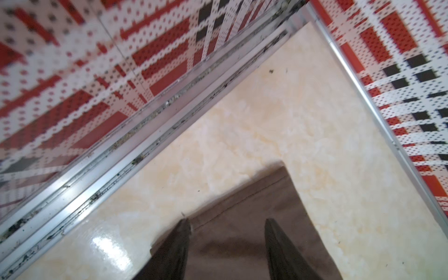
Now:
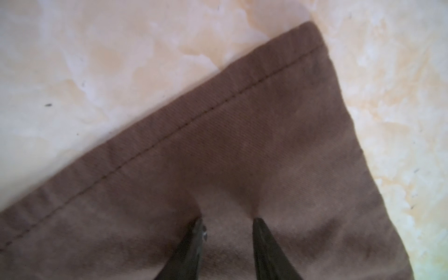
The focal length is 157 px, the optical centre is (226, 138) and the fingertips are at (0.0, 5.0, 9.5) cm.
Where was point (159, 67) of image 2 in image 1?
[232, 178]
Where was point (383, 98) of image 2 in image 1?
[312, 188]
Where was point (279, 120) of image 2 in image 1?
[273, 199]
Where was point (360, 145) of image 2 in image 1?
[306, 209]
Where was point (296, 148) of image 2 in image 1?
[279, 211]
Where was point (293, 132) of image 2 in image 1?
[278, 203]
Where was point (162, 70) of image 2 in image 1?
[233, 179]
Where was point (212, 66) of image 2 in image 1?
[249, 178]
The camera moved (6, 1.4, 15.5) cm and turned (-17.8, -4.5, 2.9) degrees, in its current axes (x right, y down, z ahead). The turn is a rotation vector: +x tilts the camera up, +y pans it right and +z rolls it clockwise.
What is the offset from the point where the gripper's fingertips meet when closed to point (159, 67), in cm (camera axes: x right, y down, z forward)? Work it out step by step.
In image 1: (232, 178)
Lens distortion: small
Without the rotation = (232, 178) rotated by (17.8, 4.5, -2.9) degrees = (245, 128)
Shift in x = 245 - 159 = 86 px
Pixels from centre = 245 - 226 = 19 px
Depth = (focal length * move right - pixels from centre * move ahead) / shift = (157 * 6 - 19 * 15.5) / 86 = (942 - 294.5) / 86 = 647.5 / 86 = 7.5 cm
Right of the camera ~ -3.2 cm
Down from the camera ~ -3.2 cm
From the fingertips = (right, down, depth) - fingertips = (-3.2, -3.2, 7.5) - (0.0, 5.0, 9.5) = (-3.2, -8.2, -2.0) cm
Between the fingers? no
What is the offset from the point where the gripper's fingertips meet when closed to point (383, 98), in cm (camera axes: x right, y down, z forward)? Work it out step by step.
In image 1: (312, 188)
Lens distortion: small
Without the rotation = (312, 188) rotated by (17.8, 4.5, -2.9) degrees = (326, 134)
Shift in x = 326 - 383 = -57 px
Pixels from centre = 326 - 226 = 100 px
Depth = (focal length * move right - pixels from centre * move ahead) / shift = (157 * 6 - 100 * 15.5) / (-57) = (942 - 1550) / (-57) = -608 / (-57) = 10.7 cm
Right of the camera ~ 10.8 cm
Down from the camera ~ -2.6 cm
From the fingertips = (right, down, depth) - fingertips = (10.8, -2.6, 10.7) - (0.0, 5.0, 9.5) = (10.8, -7.6, 1.2) cm
Between the fingers? no
